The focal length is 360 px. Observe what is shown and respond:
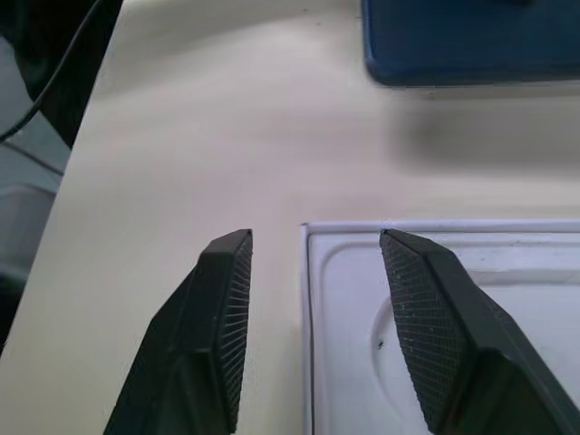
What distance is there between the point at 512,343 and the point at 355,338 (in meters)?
0.068

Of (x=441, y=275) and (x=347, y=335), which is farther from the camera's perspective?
(x=347, y=335)

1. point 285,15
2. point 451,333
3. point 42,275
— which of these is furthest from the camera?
point 285,15

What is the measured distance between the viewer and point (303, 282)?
0.135 m

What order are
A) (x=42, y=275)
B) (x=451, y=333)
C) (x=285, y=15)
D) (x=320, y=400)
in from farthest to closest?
(x=285, y=15) → (x=42, y=275) → (x=320, y=400) → (x=451, y=333)

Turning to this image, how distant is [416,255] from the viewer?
0.078 m

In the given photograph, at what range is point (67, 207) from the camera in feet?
0.589

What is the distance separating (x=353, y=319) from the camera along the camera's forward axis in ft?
0.415

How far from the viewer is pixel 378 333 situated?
0.124 m

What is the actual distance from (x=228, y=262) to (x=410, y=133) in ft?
0.461

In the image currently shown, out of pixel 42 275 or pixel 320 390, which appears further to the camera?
pixel 42 275

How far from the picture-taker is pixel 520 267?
0.450 ft

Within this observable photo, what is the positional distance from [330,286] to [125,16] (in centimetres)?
26.2

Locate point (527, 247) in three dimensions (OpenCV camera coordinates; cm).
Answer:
(9.7, 1.2, 14.1)

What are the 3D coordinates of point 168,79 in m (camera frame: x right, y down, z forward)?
(-0.075, -0.088, 0.228)

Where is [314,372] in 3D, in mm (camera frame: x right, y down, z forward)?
(9, 51, 116)

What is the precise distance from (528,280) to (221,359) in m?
0.126

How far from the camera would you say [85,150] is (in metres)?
0.197

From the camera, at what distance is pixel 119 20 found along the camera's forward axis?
0.874 ft

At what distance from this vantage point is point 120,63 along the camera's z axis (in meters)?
0.239

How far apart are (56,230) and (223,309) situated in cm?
14.9

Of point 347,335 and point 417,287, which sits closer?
point 417,287
